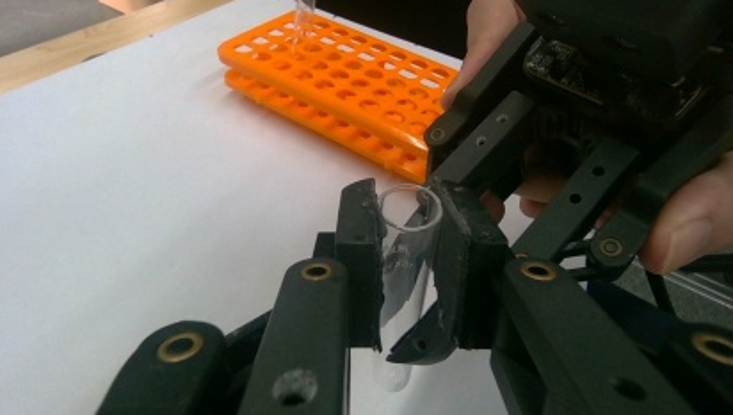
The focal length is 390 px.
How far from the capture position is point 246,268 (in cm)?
25.0

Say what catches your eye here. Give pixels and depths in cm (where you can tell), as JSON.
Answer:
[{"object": "orange rack", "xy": [344, 77], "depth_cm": 33.7}, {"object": "clear test tube", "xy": [397, 260]}]

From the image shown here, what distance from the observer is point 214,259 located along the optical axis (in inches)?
9.87

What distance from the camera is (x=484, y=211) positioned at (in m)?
0.091

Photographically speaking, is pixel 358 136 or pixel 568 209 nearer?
pixel 568 209

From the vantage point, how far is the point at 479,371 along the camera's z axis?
0.224m

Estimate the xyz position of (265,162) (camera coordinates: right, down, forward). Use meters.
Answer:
(-0.083, -0.037, 0.317)

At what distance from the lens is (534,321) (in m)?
0.060

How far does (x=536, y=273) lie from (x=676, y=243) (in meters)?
0.054

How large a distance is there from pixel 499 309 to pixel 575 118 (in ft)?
0.254

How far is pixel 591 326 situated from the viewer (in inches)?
2.31

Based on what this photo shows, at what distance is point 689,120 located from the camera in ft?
0.337

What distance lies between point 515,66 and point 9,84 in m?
0.473

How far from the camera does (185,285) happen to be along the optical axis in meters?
0.236

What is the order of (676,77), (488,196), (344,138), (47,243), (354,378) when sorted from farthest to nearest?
(344,138) > (47,243) > (354,378) > (488,196) > (676,77)

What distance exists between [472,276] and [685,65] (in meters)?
0.069

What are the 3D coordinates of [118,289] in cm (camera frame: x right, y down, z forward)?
(-14.9, 4.9, 22.9)
